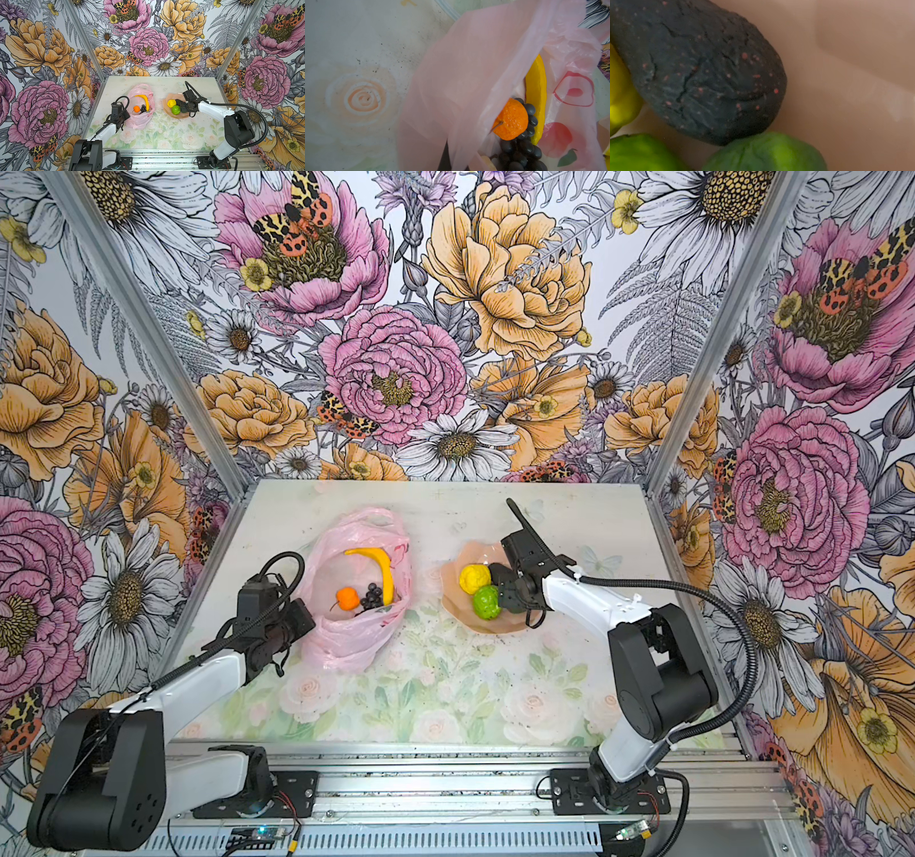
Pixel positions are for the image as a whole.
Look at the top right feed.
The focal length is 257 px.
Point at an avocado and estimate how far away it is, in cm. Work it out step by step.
Pixel: (693, 61)
Opposite edges: (660, 117), (717, 6)
Apparent span = √((717 − 660)² + (117 − 6)²) = 125 px
Real span ≈ 4.9 cm
Depth = focal length × real span ÷ apparent span = 257 × 4.9 ÷ 125 = 10.1 cm
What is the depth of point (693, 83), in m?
0.098
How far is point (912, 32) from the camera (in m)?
0.090
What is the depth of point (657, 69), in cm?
9.9
